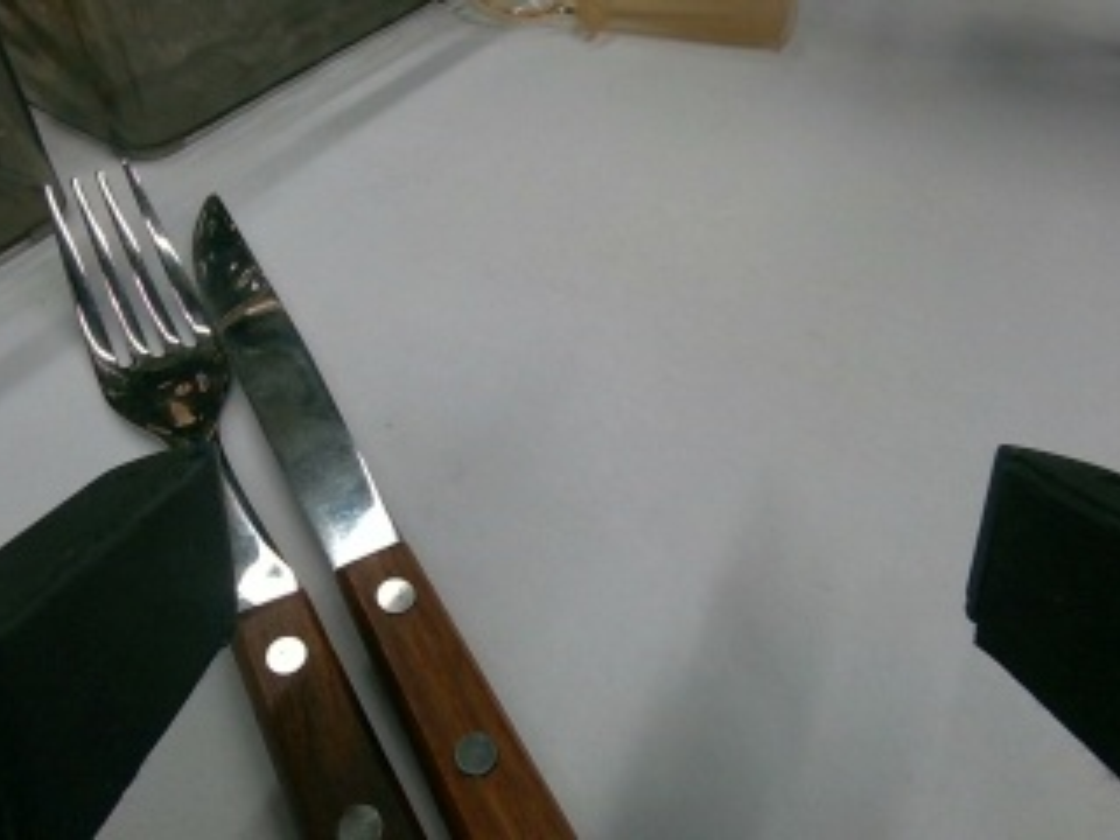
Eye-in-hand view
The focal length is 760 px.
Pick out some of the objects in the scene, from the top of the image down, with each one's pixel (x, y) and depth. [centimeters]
- fork with wooden handle: [152, 351]; 15.3 cm
- knife with wooden handle: [484, 782]; 10.6 cm

